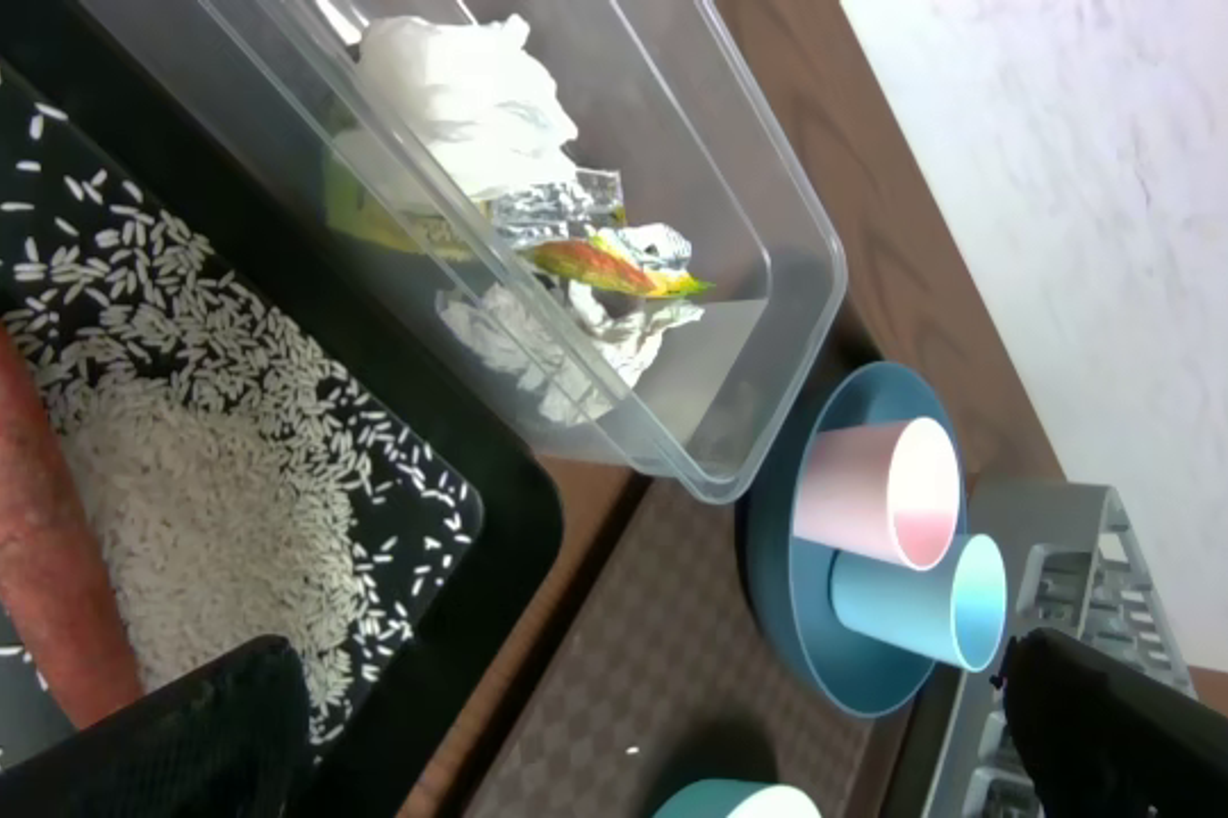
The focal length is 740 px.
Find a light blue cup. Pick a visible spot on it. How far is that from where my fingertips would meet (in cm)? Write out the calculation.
Where the fingertips would meet: pixel (641, 672), depth ~ 9.5 cm
Light blue cup: pixel (933, 612), depth ~ 39.7 cm
Ahead = object depth - fingertip depth = 39.7 - 9.5 = 30.2 cm
Right of the fingertips ~ 15.4 cm
Down from the fingertips ~ 7.5 cm
Straight-line distance = sqrt(ahead**2 + right**2 + down**2) = sqrt(30.2**2 + 15.4**2 + 7.5**2) = 34.7 cm
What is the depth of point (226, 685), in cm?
8.1
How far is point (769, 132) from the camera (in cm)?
27.6
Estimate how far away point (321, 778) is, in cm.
24.8
